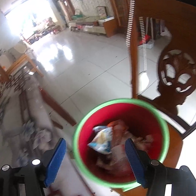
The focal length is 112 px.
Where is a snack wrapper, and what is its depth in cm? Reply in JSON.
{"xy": [102, 139], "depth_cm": 34.1}
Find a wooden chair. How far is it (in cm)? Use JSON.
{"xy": [177, 66], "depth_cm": 26.6}
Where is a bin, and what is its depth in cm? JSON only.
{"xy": [163, 146], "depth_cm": 22.1}
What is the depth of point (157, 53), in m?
1.33
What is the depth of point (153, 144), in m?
0.30
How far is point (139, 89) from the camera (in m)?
0.52
